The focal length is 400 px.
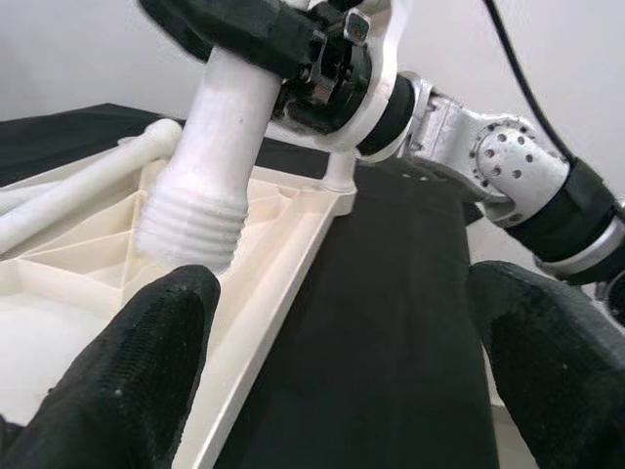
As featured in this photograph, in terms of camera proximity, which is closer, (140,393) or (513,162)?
(140,393)

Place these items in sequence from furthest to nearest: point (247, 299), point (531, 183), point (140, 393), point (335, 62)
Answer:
point (247, 299)
point (531, 183)
point (335, 62)
point (140, 393)

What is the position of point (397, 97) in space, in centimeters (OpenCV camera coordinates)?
(4.3, -7.3, 21.5)

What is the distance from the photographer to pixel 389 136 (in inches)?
8.85

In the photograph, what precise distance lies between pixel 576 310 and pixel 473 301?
28 millimetres

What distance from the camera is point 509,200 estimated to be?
9.94 inches

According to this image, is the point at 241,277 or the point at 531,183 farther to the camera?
the point at 241,277

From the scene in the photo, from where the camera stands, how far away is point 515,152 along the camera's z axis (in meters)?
0.237

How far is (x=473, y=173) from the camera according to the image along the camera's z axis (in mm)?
244

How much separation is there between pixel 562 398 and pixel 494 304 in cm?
2.3

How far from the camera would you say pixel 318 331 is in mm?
335

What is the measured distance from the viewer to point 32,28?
0.826 meters

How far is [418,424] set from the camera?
0.277 metres

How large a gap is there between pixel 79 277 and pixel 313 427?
206 mm

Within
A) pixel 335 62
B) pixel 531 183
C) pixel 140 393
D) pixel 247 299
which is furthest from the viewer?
pixel 247 299

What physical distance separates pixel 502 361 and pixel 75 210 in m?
0.431

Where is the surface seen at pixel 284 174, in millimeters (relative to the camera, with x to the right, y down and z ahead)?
(-44, -77, 525)

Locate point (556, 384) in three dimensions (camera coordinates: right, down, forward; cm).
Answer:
(4.2, 2.7, 7.0)

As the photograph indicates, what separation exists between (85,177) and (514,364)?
434mm

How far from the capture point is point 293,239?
43.7cm

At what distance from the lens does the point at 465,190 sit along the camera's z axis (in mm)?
256

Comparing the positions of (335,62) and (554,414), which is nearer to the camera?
(554,414)

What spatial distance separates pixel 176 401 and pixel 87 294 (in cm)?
26.9
